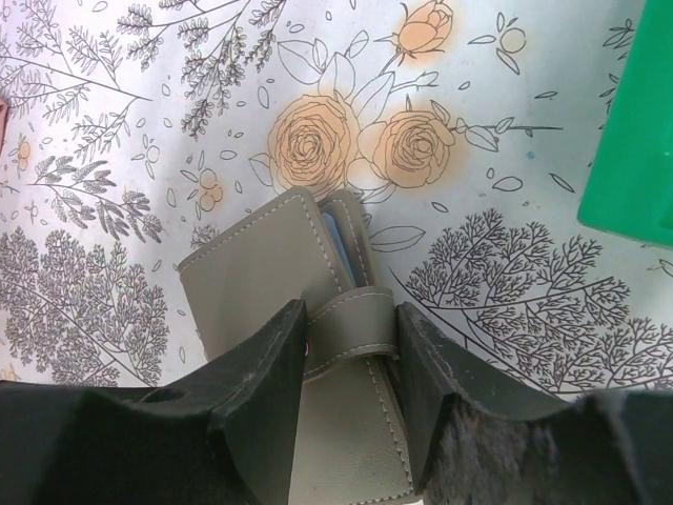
**Does the spot at <133, 44> fall at a range of less than 0.4 m from the camera? Return a boolean.**
true

**distance from the spot at <133, 44> to the spot at <640, 51>?**
0.219 m

**Could you check if the spot at <640, 51> is closer to the camera than 0.03 m? Return a boolean.**
false

**Give the depth of the spot at <151, 127> relative to the camera.**
0.212 m

**Which sits further from the lens, the spot at <654, 355> or the spot at <655, 237>?**
the spot at <654, 355>

**In terms of distance from the camera, by what margin does the spot at <90, 337> exceed the spot at <545, 192>?**
0.100 m

**The spot at <90, 337> is how far from the spot at <545, 192>?**
0.219 m

